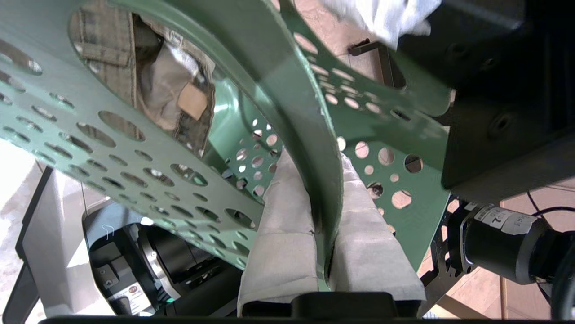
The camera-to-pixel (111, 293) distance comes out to 52.5 cm.
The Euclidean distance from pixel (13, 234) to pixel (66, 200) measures 30.9 cm.
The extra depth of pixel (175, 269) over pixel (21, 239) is 13.0 cm.
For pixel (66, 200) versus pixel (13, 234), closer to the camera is pixel (66, 200).
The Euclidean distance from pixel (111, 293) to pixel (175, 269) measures 11.6 cm.
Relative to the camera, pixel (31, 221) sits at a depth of 45.7 cm.
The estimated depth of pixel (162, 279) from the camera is 57.9 cm.
